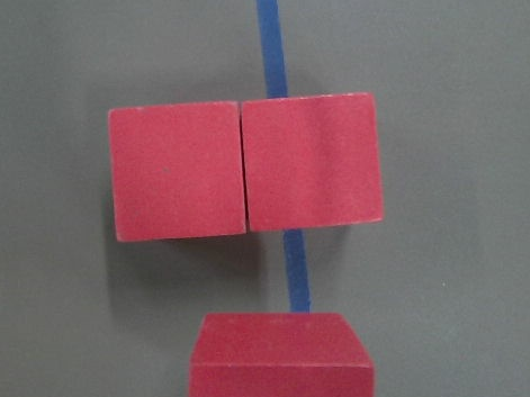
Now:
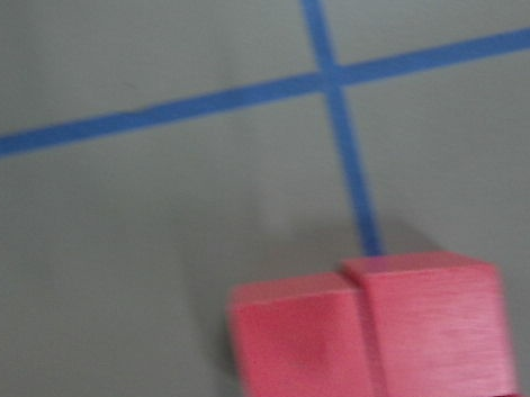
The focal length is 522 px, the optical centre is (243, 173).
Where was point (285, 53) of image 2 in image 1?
out of view
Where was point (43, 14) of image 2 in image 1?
out of view
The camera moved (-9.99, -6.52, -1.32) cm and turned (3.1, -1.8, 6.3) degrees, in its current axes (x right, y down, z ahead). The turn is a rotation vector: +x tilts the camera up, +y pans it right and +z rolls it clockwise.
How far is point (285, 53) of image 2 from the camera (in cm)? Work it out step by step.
Match in image 1: out of view, so can't triangulate
Estimated depth ≈ 27.0 cm
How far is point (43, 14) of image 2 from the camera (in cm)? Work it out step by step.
Match in image 1: out of view, so can't triangulate
Estimated depth ≈ 27.7 cm
